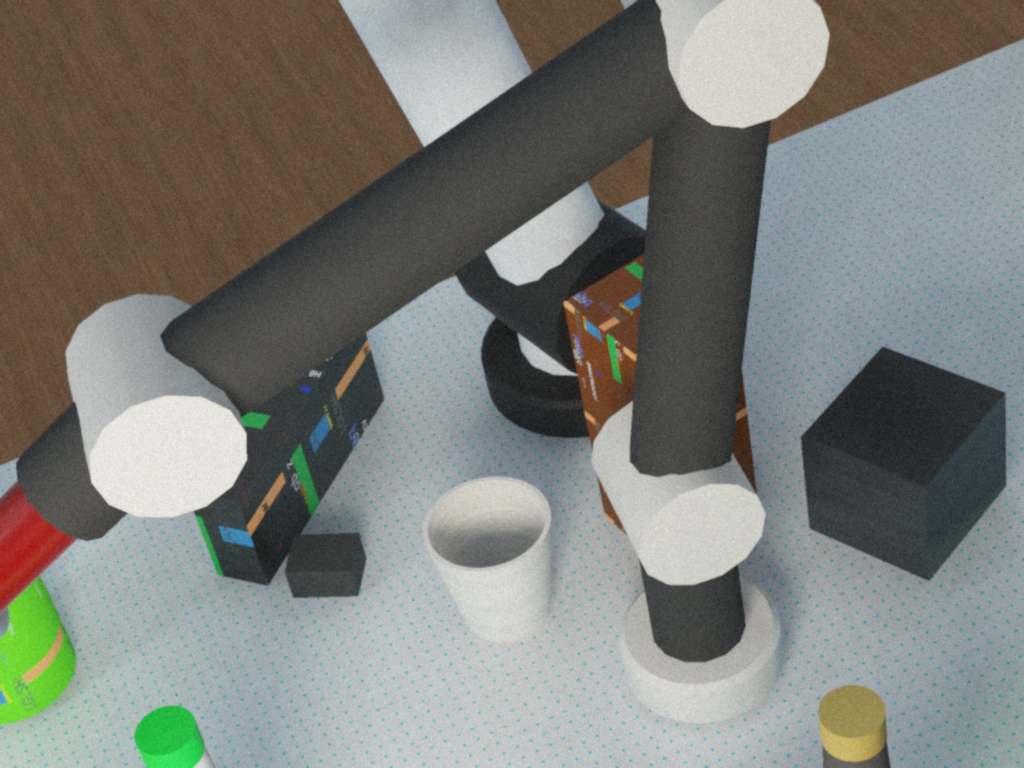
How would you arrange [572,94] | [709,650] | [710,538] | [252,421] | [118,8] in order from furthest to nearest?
[118,8], [252,421], [709,650], [710,538], [572,94]

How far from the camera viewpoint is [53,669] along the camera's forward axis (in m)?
1.324

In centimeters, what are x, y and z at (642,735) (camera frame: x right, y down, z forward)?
(7.7, 20.7, 124.6)

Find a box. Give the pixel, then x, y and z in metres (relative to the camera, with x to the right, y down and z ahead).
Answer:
(905, 461), at (0.234, 0.046, 1.258)

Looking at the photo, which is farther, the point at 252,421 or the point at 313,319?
the point at 252,421

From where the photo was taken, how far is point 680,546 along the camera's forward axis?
1147 millimetres

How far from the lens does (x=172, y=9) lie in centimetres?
363.2

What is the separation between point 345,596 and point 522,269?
24.0 cm

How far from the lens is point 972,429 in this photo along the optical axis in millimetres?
1269

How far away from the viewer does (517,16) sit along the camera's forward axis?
11.281 ft

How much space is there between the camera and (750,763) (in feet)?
3.998

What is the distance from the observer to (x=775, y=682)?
125.2cm

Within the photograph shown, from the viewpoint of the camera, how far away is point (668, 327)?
3.528 ft

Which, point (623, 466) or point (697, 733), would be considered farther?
point (697, 733)

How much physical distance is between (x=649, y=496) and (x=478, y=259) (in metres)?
0.327

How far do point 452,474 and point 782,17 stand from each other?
558 mm

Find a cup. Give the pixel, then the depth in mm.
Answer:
(491, 539), 1336 mm

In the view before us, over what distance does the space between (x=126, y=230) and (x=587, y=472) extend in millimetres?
1897

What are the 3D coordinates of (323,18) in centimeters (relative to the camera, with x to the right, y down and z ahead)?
(-31.5, -61.1, 353.1)
